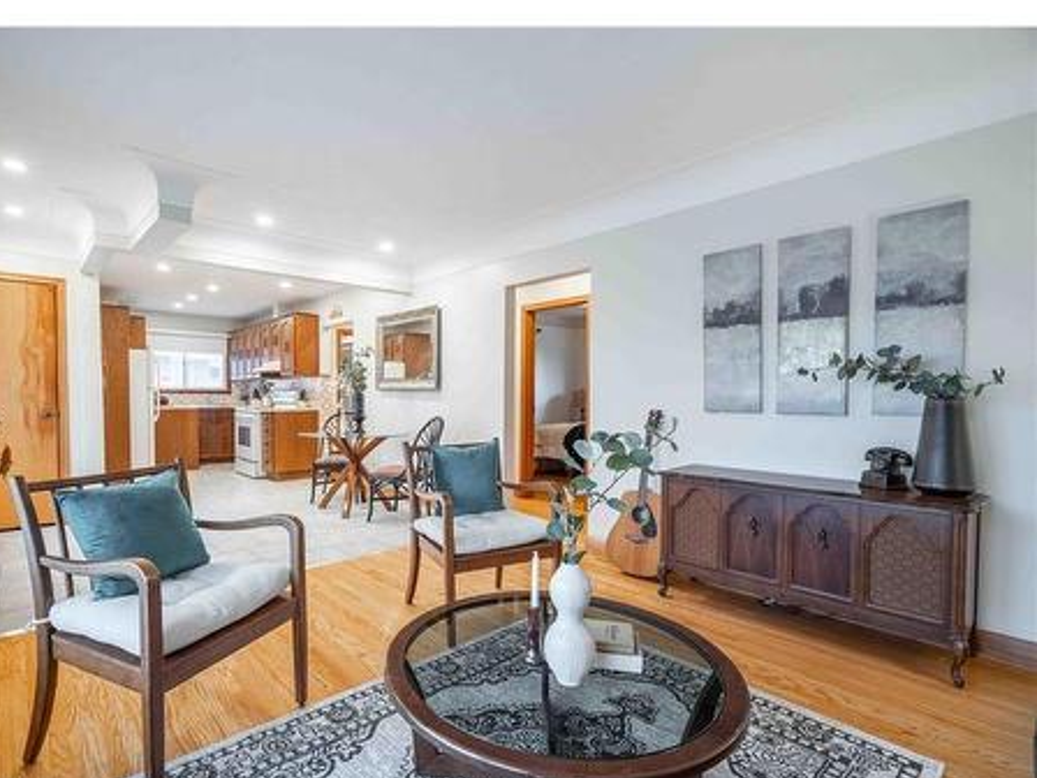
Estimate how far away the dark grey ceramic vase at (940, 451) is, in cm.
212.5
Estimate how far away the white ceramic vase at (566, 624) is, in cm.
134.0
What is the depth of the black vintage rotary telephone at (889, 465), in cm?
228.7
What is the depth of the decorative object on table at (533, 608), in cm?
150.1
